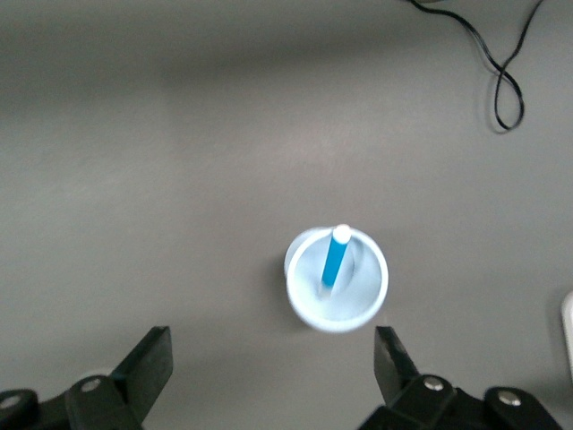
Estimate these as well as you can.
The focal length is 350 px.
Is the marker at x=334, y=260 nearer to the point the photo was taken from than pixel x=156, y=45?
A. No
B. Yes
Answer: B.
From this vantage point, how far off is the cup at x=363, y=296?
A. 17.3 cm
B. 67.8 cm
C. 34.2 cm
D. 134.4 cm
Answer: C.
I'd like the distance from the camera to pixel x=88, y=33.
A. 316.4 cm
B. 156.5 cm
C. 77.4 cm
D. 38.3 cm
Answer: D.
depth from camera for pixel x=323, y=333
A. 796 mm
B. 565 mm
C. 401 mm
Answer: C.
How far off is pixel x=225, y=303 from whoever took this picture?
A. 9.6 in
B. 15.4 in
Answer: B.
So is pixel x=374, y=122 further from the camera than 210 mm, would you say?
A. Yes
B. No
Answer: A.
